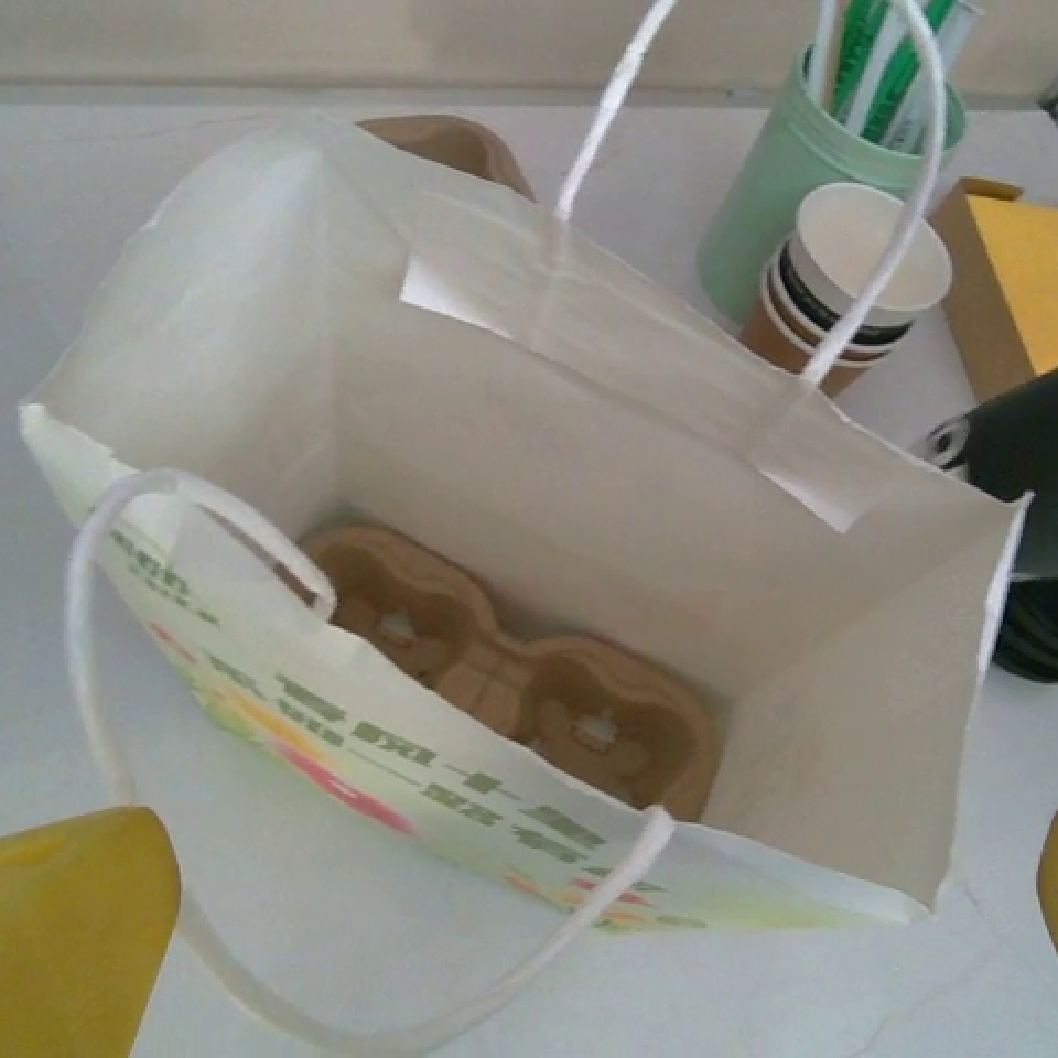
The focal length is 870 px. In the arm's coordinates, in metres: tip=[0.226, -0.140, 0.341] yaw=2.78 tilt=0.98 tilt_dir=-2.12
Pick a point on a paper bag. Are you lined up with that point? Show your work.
Paper bag: pixel (549, 505)
Going straight down, the gripper lands at: (401, 963)
Gap right in the picture ≈ 0.032 m
Gap up in the picture ≈ 0.153 m
Picture right, in the arm's axes = (cos(yaw), sin(yaw)) = (cos(2.78), sin(2.78)) = (-0.935, 0.354)
Picture up, in the arm's axes = (-sin(yaw), cos(yaw)) = (-0.354, -0.935)
Move = gap right × picture right + gap up × picture up = 0.032 × (-0.935, 0.354) + 0.153 × (-0.354, -0.935) = (-0.084, -0.132) m
Goal = tip + move = (0.226, -0.140) + (-0.084, -0.132) = (0.142, -0.272) m
Length of the move = √((-0.084)² + (-0.132)²) = 0.156 m
Lined up (within 0.02 m)? 0.156 ≥ 0.02, so no
